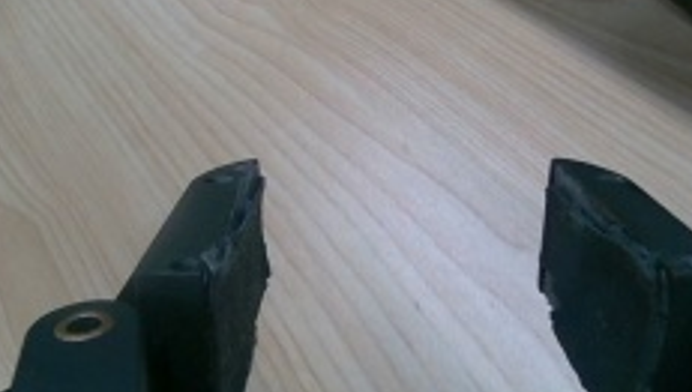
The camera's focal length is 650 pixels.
camera range to the spot at [651, 384] (centimeters) = 7.5
the spot at [525, 273] distance from lens (centimeters) = 18.4
camera range gap the spot at [552, 76] over the spot at [459, 375] (centimeters) = 4.2
